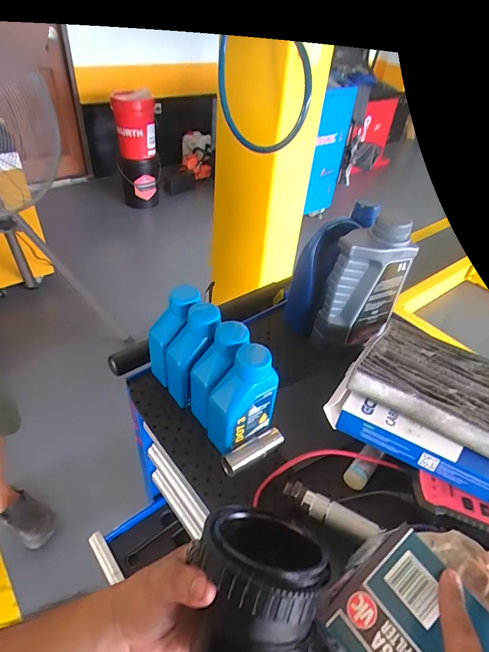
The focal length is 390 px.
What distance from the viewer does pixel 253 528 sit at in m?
0.322

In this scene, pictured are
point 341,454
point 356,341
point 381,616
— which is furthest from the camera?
point 356,341

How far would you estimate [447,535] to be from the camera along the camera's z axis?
0.387 metres

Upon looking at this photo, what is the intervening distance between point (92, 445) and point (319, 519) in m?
1.352

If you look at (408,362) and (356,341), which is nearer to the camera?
(408,362)

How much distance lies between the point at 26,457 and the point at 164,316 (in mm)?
1287

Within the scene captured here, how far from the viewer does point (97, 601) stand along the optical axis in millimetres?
317

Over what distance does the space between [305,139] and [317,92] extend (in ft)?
0.352

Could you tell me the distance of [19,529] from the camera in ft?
4.012

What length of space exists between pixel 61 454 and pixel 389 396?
1422 millimetres

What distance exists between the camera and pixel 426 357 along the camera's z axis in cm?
56.4

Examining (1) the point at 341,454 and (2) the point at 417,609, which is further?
(1) the point at 341,454

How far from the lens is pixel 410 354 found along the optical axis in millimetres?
562

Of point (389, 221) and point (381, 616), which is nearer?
point (381, 616)

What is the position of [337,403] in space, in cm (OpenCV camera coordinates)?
(11.3, 9.4, 47.8)

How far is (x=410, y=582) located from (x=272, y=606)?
11.8cm

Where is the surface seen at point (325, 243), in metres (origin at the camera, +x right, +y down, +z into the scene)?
(0.125, -0.127, 0.606)

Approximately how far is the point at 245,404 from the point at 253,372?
0.133ft

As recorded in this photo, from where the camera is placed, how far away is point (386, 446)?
1.501 ft

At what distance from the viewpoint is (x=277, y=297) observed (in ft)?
2.746

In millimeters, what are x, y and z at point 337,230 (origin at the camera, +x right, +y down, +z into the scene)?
(144, -147, 606)

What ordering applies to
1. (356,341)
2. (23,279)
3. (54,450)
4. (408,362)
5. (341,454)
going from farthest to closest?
1. (23,279)
2. (54,450)
3. (356,341)
4. (408,362)
5. (341,454)

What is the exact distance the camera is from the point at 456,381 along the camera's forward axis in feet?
1.723
